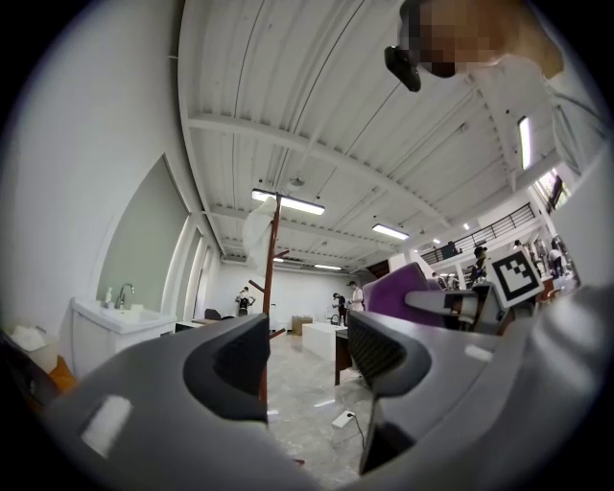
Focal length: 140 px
From the look of it, pixel 231,259 is 5.06 m from the camera.
From the look of it, pixel 366,216 is 2.99 m from the camera.
From the look of it, pixel 308,262 is 5.33 m from the camera.
From the look of it, pixel 307,296 is 5.38 m from the camera.
From the look of it, pixel 355,374 is 1.55 m from the camera.
